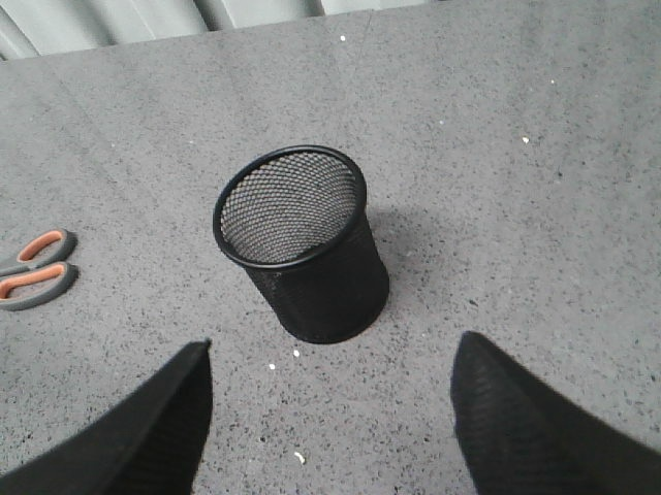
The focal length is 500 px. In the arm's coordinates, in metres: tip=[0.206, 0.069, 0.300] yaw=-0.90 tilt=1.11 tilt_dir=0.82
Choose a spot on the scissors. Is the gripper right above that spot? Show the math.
Scissors: at (33, 268)
Spot straight below the gripper: below the image
Offset right in the image ≈ -0.314 m
Offset up in the image ≈ 0.226 m
Image right, in the arm's axes = (cos(yaw), sin(yaw)) = (cos(-0.90), sin(-0.90)) = (0.622, -0.783)
Image up, in the arm's axes = (-sin(yaw), cos(yaw)) = (0.783, 0.622)
Move = offset right · image right + offset up · image up = -0.314 · (0.622, -0.783) + 0.226 · (0.783, 0.622) = (-0.018, 0.386) m
Target = tip + move = (0.206, 0.069) + (-0.018, 0.386) = (0.188, 0.455) m
Distance to move = √((-0.018)² + 0.386²) = 0.386 m
Lined up (within 0.02 m)? 0.386 ≥ 0.02, so no
